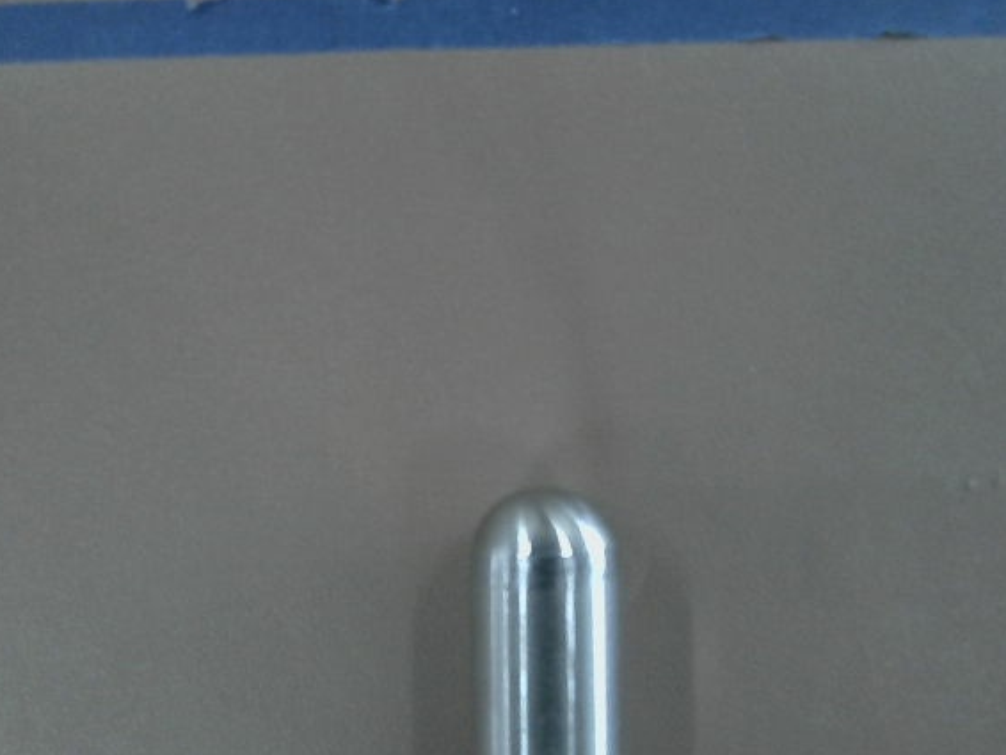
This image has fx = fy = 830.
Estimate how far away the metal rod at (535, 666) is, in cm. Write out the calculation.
Actual span ≈ 2.4 cm
Edges: (477, 667), (616, 666)
Span in the image = √((616 − 477)² + (667 − 666)²) = 139 px
Distance = focal length × actual span / span in the image = 830 × 2.4 / 139 = 14.3 cm
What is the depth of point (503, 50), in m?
0.14
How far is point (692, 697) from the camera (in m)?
0.15
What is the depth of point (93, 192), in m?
0.14
